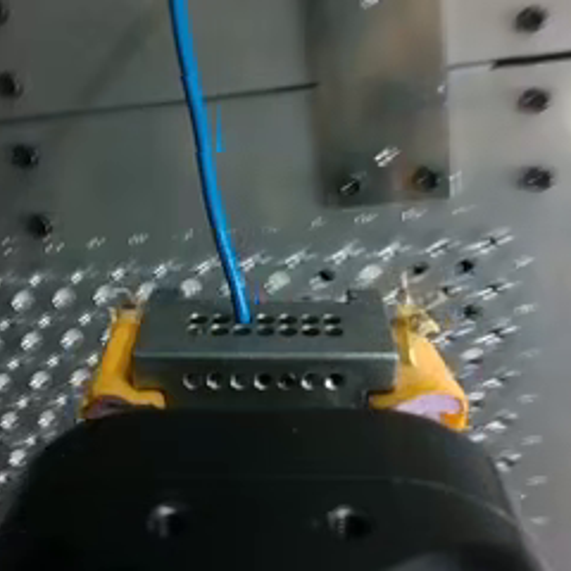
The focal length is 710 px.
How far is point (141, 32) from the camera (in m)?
0.295
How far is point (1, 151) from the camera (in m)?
0.317
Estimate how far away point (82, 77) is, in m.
0.303
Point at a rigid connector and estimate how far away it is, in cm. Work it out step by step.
Location: (258, 372)
Edges: (134, 349), (396, 349)
Apparent size = 396 - 134 = 262 px
Actual size ≈ 4.3 cm
Depth = focal length · actual size / apparent size = 710 · 4.3 / 262 = 11.7 cm
